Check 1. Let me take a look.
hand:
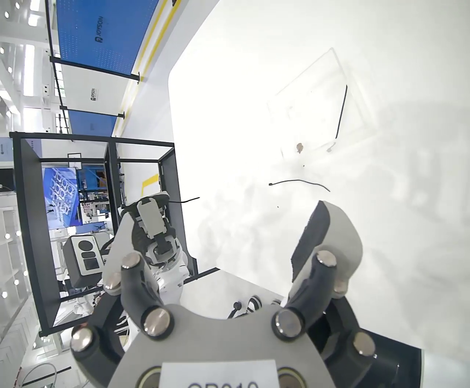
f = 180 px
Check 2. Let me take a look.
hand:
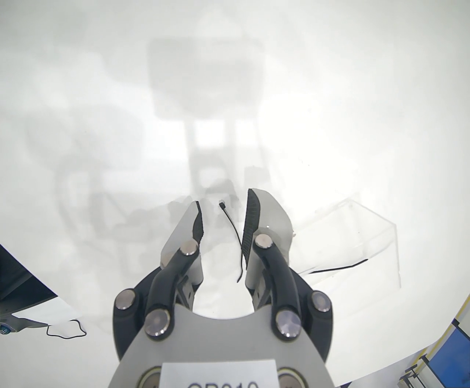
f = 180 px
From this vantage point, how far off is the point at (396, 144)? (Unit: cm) 14.1 cm
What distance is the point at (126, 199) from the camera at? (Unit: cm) 13.6 cm
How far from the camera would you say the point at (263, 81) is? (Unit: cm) 11.0 cm
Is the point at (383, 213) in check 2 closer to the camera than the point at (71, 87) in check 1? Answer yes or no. yes
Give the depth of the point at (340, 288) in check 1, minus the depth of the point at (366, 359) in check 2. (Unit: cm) -26.5 cm
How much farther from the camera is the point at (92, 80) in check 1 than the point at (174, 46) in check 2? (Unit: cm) 237.8 cm
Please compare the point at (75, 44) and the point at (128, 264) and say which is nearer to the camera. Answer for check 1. the point at (128, 264)
